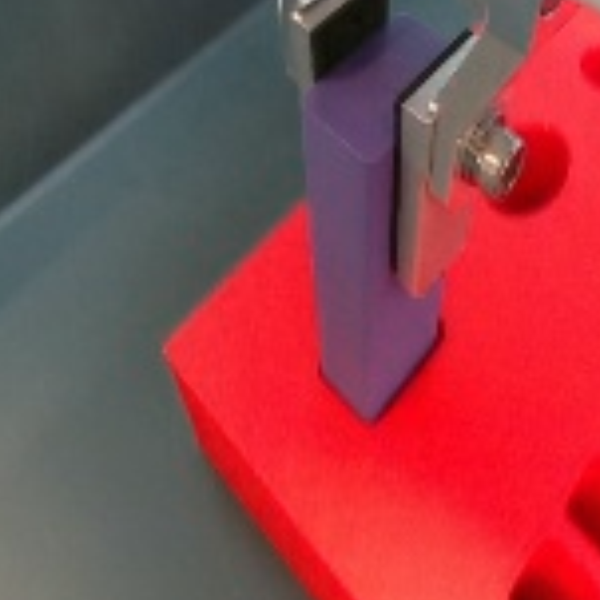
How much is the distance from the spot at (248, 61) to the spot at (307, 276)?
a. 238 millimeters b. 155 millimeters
b. 155 millimeters

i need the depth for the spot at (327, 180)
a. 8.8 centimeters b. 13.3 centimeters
b. 13.3 centimeters

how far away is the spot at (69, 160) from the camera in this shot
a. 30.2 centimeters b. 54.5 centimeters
a. 30.2 centimeters

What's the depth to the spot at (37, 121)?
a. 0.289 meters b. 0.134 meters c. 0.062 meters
a. 0.289 meters

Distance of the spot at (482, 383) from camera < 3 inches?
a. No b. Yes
a. No

